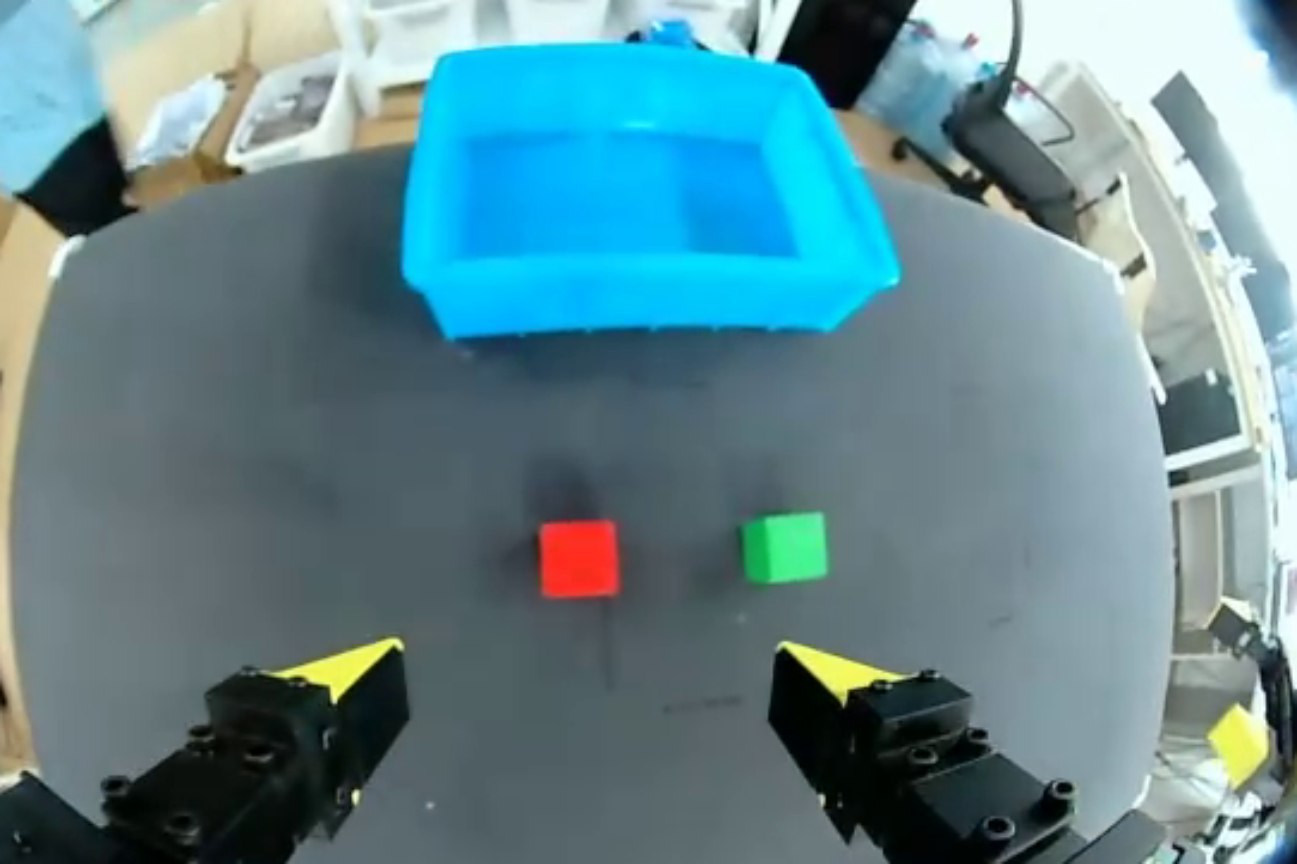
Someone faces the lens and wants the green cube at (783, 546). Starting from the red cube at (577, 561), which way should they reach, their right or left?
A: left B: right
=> A
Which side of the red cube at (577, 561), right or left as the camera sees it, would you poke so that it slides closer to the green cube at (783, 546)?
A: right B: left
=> B
